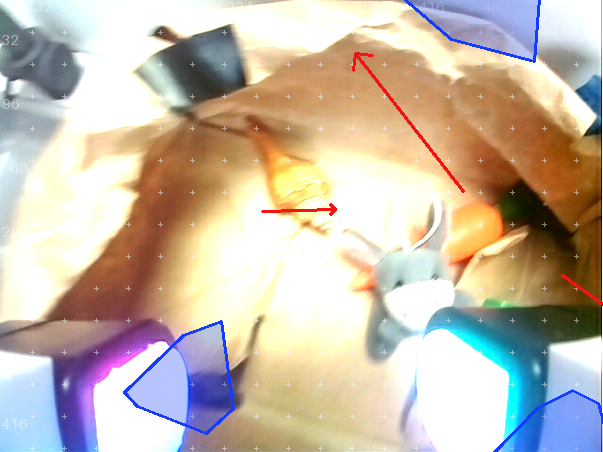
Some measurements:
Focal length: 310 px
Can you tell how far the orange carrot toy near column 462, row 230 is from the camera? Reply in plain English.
From the look of it, the orange carrot toy near column 462, row 230 is 17.4 centimeters from the camera.
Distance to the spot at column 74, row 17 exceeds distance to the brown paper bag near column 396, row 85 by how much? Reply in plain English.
The spot at column 74, row 17 is more remote from the camera than the brown paper bag near column 396, row 85 by 4.0 centimeters.
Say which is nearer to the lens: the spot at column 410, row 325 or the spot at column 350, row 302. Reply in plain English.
Comparing the spot at column 410, row 325 with the spot at column 350, row 302, the nearer to the camera is the spot at column 410, row 325.
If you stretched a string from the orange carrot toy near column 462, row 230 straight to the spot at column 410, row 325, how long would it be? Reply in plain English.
Measured point to point, the orange carrot toy near column 462, row 230 and the spot at column 410, row 325 are 6.6 centimeters apart.
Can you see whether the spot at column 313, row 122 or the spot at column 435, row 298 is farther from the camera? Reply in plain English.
Of the pair the spot at column 313, row 122 and the spot at column 435, row 298, the one farther out is the spot at column 313, row 122.
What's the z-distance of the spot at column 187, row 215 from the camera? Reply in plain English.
The spot at column 187, row 215 lies at roughly 20.1 centimeters from the camera.
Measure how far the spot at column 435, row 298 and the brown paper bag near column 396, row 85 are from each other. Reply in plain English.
The Euclidean distance from the spot at column 435, row 298 to the brown paper bag near column 396, row 85 measures 11.1 centimeters.
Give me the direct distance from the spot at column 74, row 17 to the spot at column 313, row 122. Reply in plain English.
The 3D distance between the spot at column 74, row 17 and the spot at column 313, row 122 comes to 18.8 centimeters.
